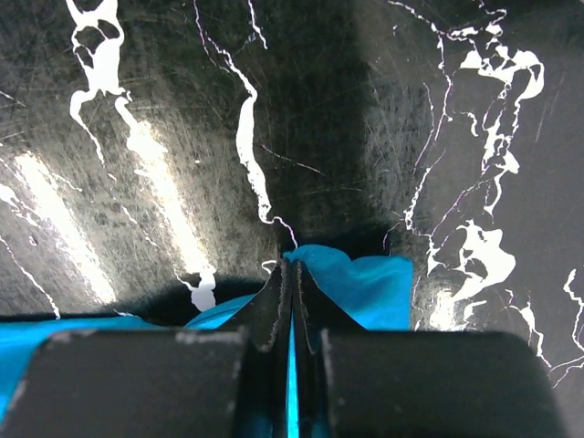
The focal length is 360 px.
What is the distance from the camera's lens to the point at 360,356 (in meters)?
0.033

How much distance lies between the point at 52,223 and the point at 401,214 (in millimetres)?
138

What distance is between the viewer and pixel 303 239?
14.8 centimetres

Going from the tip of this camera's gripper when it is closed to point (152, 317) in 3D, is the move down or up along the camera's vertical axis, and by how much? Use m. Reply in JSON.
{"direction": "down", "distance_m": 0.024}

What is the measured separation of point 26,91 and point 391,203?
0.134 metres

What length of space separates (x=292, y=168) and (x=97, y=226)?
8.1 cm

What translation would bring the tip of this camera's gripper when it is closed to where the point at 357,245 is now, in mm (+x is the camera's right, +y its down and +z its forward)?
(28, -10, 1)

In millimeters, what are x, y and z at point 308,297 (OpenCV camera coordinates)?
(4, 21, 102)

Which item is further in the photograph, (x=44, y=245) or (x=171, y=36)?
(x=44, y=245)

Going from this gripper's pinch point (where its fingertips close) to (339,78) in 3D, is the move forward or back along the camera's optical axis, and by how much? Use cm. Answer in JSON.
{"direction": "back", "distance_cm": 3.1}

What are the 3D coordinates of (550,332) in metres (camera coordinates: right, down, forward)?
(0.132, 0.057, 0.183)

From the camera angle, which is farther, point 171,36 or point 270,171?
point 270,171

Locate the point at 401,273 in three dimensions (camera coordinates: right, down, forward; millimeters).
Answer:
(43, 21, 145)

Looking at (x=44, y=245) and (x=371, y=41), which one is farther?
(x=44, y=245)

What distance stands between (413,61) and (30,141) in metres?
0.134

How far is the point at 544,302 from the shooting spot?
172 mm

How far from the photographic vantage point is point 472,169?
0.448ft

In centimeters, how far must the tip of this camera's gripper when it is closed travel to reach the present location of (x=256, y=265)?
1.5

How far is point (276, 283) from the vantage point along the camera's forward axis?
11.6 cm

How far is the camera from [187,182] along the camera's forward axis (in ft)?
0.438

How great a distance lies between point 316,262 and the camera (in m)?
0.145

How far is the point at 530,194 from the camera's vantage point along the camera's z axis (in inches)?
5.64

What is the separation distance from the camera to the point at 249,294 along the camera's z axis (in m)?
0.161

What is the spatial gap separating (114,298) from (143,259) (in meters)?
0.027

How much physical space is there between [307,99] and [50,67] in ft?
0.273
